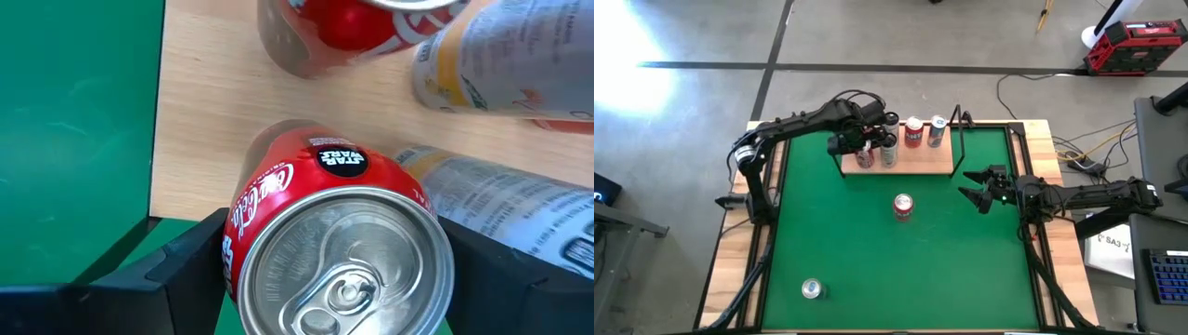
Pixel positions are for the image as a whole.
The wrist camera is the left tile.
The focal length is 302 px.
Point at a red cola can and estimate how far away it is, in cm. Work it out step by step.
Location: (339, 251)
Opposite edges: (225, 227), (441, 227)
Size in pixels = 441 - 225 = 216 px
Real size ≈ 5.5 cm
Depth = focal length · real size / size in pixels = 302 · 5.5 / 216 = 7.7 cm
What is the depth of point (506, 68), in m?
0.115
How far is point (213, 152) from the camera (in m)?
0.187
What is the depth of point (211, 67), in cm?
17.7
